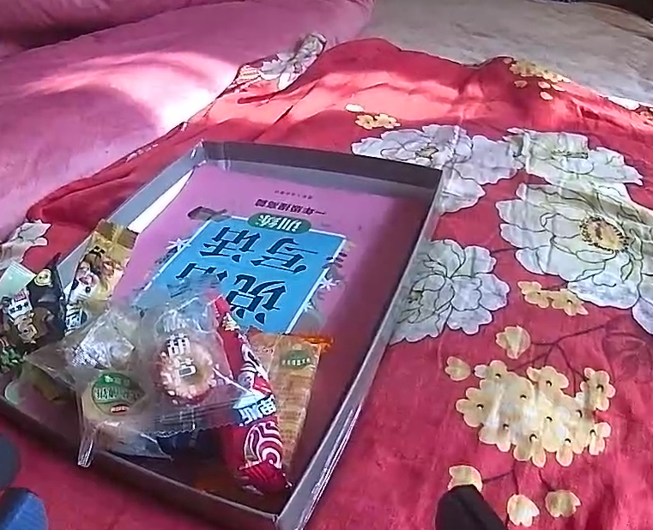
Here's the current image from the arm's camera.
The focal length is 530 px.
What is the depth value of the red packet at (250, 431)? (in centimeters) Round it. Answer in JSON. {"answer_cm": 21}
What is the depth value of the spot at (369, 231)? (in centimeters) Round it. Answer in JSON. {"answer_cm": 39}
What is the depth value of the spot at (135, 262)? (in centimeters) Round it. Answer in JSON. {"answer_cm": 38}
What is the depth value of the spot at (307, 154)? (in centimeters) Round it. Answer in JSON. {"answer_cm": 45}
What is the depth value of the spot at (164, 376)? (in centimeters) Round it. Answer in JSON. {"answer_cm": 21}
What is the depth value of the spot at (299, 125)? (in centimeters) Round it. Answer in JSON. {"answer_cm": 55}
